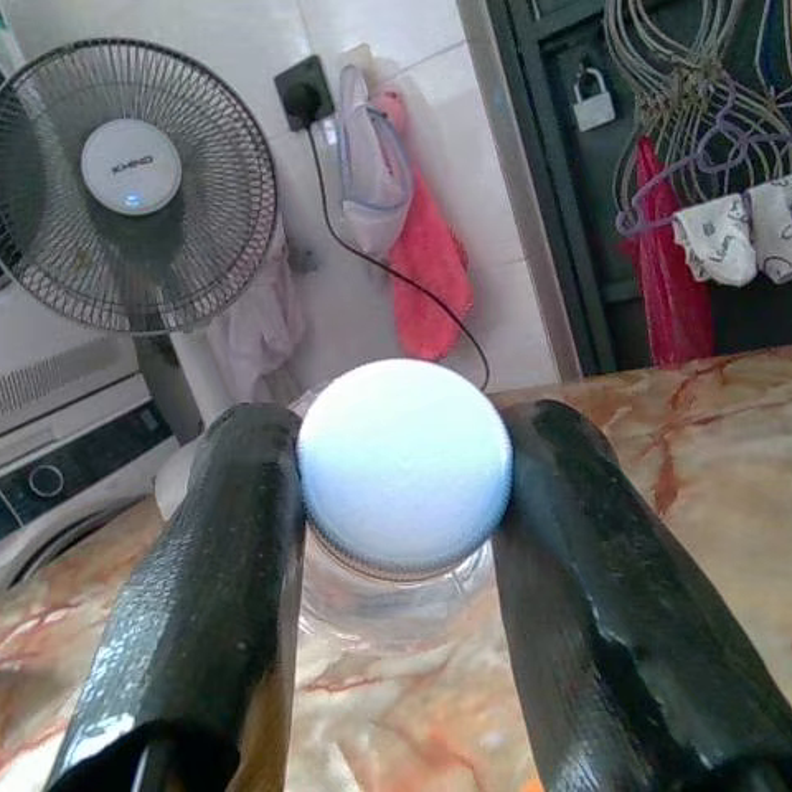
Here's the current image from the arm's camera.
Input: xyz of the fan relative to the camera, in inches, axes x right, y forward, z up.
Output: (-9.9, 29.1, 9.4)
